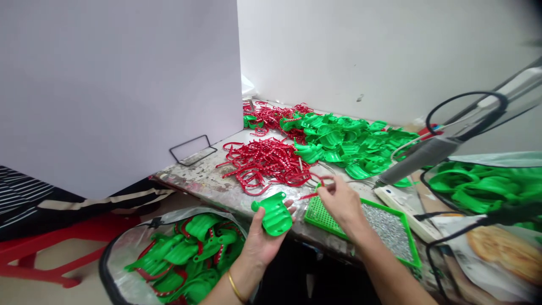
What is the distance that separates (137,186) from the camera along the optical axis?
55.1 centimetres

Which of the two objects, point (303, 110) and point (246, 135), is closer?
point (246, 135)

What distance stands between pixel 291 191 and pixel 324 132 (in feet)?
1.335

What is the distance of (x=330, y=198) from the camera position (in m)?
0.258

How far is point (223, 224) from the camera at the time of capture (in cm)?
47.9

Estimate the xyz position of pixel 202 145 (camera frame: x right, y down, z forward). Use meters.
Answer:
(-0.298, -0.032, 0.552)

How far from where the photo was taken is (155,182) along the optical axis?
1.871 ft

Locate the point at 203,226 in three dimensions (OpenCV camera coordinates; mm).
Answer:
(-233, 330, 441)

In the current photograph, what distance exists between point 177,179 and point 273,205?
0.335 metres

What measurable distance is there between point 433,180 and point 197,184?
0.890 m

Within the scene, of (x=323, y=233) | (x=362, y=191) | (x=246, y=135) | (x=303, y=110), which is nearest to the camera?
(x=323, y=233)

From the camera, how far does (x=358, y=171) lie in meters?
0.523

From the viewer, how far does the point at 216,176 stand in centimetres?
45.8

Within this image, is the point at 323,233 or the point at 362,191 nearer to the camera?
the point at 323,233

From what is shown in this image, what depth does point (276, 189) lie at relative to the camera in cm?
43.3

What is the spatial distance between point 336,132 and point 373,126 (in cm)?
39.2

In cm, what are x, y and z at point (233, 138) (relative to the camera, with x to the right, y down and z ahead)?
(-20.3, -8.6, 66.8)

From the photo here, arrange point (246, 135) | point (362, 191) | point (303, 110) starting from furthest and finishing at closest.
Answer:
1. point (303, 110)
2. point (246, 135)
3. point (362, 191)

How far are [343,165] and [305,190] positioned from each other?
9.42 inches

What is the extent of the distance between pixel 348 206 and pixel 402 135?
0.924 meters

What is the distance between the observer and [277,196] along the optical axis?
34.8cm

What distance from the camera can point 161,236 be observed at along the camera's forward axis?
17.74 inches
